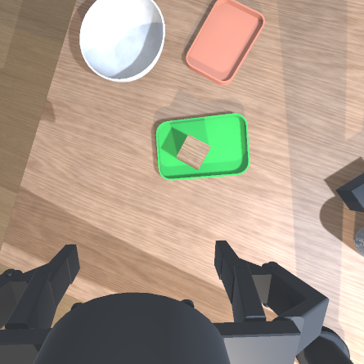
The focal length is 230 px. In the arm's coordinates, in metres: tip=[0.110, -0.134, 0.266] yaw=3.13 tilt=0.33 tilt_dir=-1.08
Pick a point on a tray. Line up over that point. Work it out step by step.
Tray: pixel (212, 131)
Going straight down, the gripper lands at: (183, 205)
Gap right in the picture ≈ 0.060 m
Gap up in the picture ≈ 0.144 m
Picture right, in the arm's axes = (cos(yaw), sin(yaw)) = (cos(3.13), sin(3.13)) = (-1.000, 0.012)
Picture up, in the arm's axes = (-sin(yaw), cos(yaw)) = (-0.012, -1.000)
Move = gap right · picture right + gap up · picture up = 0.060 · (-1.000, 0.012) + 0.144 · (-0.012, -1.000) = (-0.062, -0.143) m
Goal = tip + move = (0.110, -0.134) + (-0.062, -0.143) = (0.048, -0.277) m
Length of the move = √((-0.062)² + (-0.143)²) = 0.156 m
Lined up to begin with (within 0.02 m)? 0.156 ≥ 0.02, so no
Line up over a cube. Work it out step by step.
Cube: pixel (193, 152)
Going straight down, the gripper lands at: (183, 205)
Gap right in the picture ≈ 0.024 m
Gap up in the picture ≈ 0.099 m
Picture right, in the arm's axes = (cos(yaw), sin(yaw)) = (cos(3.13), sin(3.13)) = (-1.000, 0.012)
Picture up, in the arm's axes = (-sin(yaw), cos(yaw)) = (-0.012, -1.000)
Move = gap right · picture right + gap up · picture up = 0.024 · (-1.000, 0.012) + 0.099 · (-0.012, -1.000) = (-0.025, -0.099) m
Goal = tip + move = (0.110, -0.134) + (-0.025, -0.099) = (0.085, -0.233) m
Length of the move = √((-0.025)² + (-0.099)²) = 0.102 m
Lined up to begin with (within 0.02 m)? 0.102 ≥ 0.02, so no
